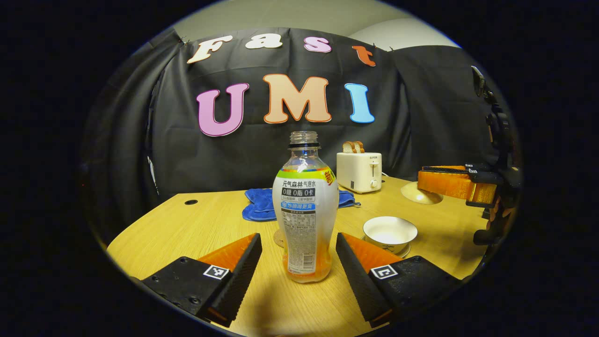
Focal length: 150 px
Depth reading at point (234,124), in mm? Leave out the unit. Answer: 632
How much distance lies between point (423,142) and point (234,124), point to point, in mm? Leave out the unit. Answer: 1098
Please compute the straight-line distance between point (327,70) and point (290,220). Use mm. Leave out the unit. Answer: 1023
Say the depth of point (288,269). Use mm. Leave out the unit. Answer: 137
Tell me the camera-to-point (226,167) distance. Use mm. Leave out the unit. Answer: 646
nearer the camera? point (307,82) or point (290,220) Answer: point (290,220)
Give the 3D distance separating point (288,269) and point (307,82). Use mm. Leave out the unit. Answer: 905
